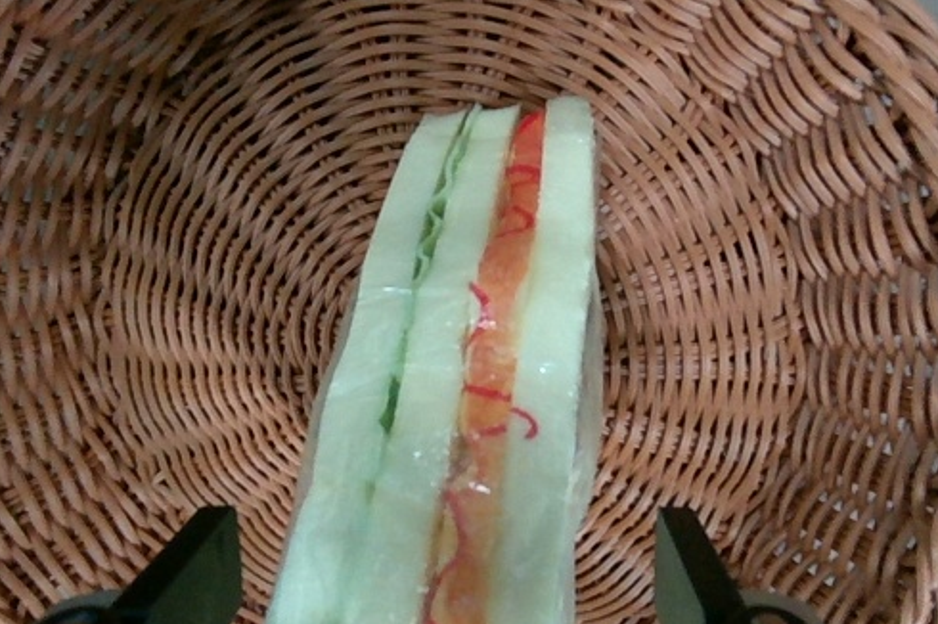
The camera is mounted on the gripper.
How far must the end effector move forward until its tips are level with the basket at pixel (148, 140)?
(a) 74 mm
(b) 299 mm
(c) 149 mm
a
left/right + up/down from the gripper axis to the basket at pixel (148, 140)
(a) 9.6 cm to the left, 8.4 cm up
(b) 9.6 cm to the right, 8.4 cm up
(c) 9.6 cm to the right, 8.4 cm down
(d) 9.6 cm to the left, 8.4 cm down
a
